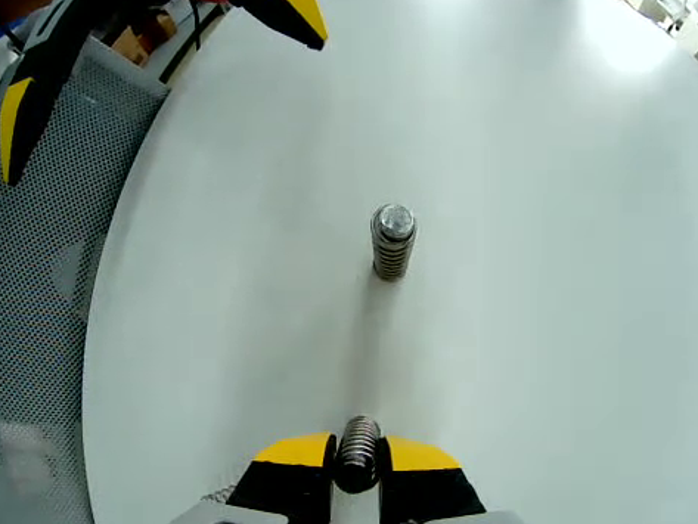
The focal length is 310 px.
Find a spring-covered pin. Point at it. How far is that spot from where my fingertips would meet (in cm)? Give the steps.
Where the fingertips would meet: pixel (358, 431), depth: about 12.5 cm
Spring-covered pin: pixel (393, 239), depth: about 10.1 cm
Ahead = object depth - fingertip depth = 10.1 - 12.5 = -2.4 cm
Right of the fingertips: about 1.0 cm
Down from the fingertips: about -7.7 cm
Total distance = sqrt(ahead^2 + right^2 + down^2) = sqrt((-2.4)^2 + 1.0^2 + (-7.7)^2) = 8.1 cm
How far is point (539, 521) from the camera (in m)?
0.12
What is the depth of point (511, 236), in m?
0.15
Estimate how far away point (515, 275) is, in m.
0.15
